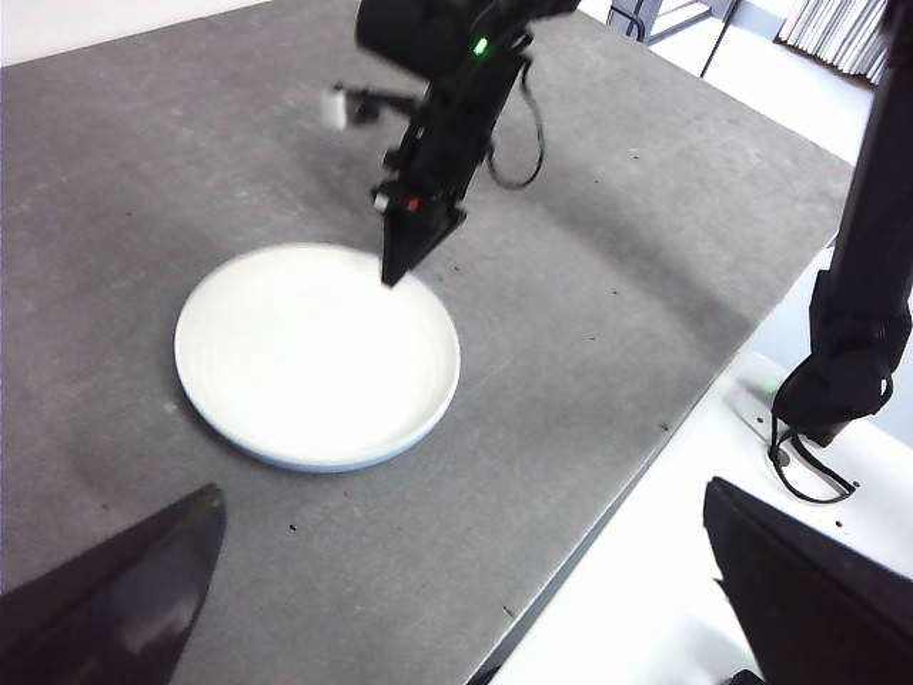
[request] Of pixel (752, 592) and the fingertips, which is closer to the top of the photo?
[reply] the fingertips
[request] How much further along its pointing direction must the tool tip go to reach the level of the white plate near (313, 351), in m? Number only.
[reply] 0.400
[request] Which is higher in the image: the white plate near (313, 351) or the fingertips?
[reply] the white plate near (313, 351)
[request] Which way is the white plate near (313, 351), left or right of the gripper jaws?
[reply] left
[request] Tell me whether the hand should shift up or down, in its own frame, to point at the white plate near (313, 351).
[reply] down
